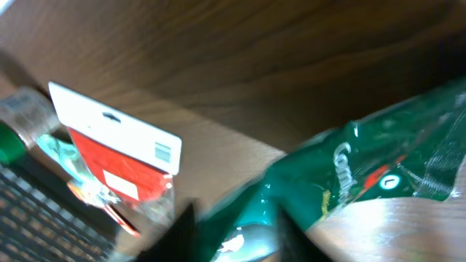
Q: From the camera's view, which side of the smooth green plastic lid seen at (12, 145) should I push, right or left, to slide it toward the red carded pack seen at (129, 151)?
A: Left
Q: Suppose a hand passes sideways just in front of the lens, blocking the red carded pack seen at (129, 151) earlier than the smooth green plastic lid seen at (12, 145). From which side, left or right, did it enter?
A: Right
